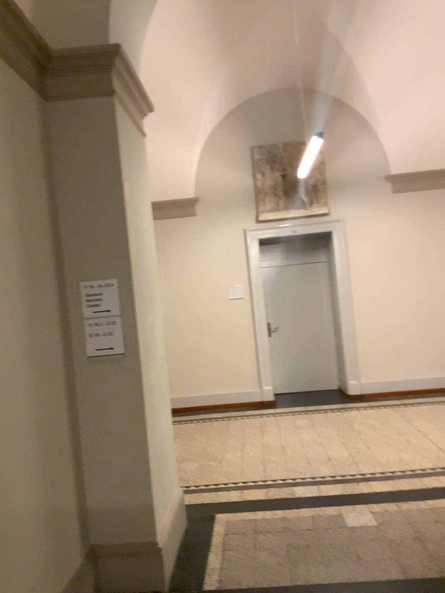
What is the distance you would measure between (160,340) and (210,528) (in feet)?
4.35

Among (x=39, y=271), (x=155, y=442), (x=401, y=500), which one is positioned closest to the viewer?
(x=39, y=271)

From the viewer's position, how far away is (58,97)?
2.71 meters

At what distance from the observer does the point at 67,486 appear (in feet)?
8.27

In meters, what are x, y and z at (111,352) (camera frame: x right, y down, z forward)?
(-0.62, 0.35, 2.75)

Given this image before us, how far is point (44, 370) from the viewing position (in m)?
2.38

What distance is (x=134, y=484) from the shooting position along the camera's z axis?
278 centimetres

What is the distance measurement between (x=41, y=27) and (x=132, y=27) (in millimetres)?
505

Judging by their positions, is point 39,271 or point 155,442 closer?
point 39,271

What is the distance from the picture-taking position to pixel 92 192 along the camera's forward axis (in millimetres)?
2775

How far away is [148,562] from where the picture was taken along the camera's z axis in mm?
2688

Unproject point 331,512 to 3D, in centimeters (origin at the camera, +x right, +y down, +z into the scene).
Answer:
(77, 155, 343)

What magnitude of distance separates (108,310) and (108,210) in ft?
1.84

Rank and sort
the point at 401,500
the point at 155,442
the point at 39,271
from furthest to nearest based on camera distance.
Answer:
1. the point at 401,500
2. the point at 155,442
3. the point at 39,271

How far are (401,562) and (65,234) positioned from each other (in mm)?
2614

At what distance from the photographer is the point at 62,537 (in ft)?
7.97

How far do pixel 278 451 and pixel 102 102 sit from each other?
3.41 metres

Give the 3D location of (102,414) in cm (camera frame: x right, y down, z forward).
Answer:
(-67, 70, 275)

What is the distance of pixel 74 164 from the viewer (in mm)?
2748

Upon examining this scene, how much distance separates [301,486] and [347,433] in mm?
1253

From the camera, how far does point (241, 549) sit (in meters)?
3.01

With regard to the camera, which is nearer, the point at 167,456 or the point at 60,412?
the point at 60,412
